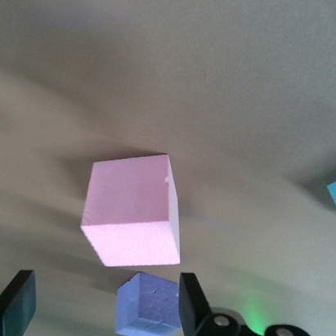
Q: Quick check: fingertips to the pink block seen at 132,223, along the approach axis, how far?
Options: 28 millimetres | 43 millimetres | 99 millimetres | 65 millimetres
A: 43 millimetres
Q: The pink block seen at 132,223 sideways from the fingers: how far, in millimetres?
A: Right by 14 millimetres
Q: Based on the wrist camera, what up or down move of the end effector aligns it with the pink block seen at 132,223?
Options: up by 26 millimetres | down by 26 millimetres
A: up by 26 millimetres
